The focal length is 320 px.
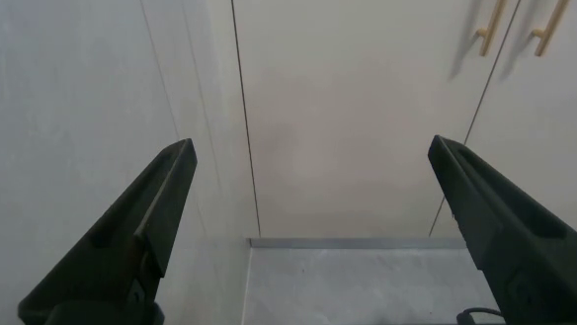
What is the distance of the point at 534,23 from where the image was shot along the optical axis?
1.432 ft

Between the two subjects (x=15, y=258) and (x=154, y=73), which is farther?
(x=154, y=73)

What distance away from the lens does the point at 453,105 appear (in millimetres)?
513

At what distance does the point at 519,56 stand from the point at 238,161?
0.469 metres

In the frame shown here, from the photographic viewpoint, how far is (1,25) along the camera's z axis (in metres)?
0.117

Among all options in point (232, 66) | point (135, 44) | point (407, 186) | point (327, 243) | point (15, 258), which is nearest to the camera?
point (15, 258)

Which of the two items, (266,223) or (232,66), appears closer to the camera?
(232,66)

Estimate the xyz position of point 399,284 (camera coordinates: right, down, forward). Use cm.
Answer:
(26.4, 28.8, 75.4)

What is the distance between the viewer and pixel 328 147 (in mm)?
558

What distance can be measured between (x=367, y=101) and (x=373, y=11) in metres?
0.135

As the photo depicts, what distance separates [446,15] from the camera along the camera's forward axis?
424mm

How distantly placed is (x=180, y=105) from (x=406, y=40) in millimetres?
327

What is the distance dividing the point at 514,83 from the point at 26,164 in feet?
1.967

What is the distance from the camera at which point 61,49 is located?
0.146 metres

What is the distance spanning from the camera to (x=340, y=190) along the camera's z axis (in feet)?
2.038

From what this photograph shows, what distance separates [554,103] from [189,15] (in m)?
0.573

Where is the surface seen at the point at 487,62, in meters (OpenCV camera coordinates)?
(0.298, -0.149, 0.471)

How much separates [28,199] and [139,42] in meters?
0.127

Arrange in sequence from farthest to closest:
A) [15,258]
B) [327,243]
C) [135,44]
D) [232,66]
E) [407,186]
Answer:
[327,243]
[407,186]
[232,66]
[135,44]
[15,258]

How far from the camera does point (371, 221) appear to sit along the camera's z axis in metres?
0.683

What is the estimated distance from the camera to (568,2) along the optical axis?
42.0 cm

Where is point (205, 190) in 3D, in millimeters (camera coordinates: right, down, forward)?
(-103, 34, 395)

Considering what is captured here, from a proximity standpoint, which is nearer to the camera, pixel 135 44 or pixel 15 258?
pixel 15 258
